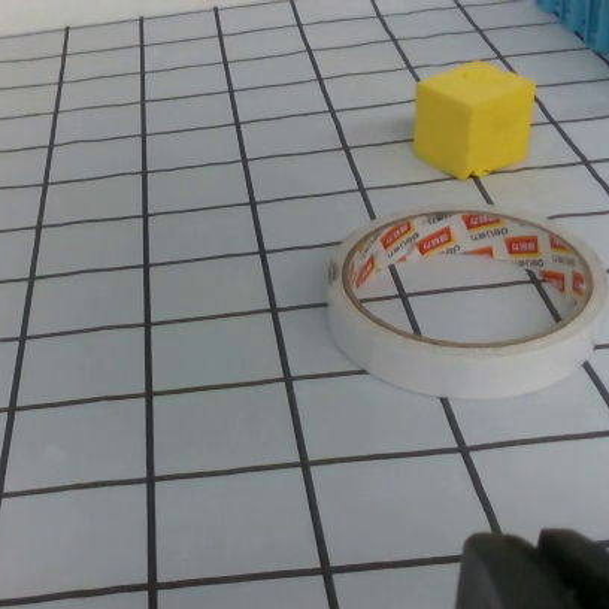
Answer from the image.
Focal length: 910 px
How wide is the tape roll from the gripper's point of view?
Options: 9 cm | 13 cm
9 cm
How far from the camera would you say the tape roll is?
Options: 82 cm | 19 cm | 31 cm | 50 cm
31 cm
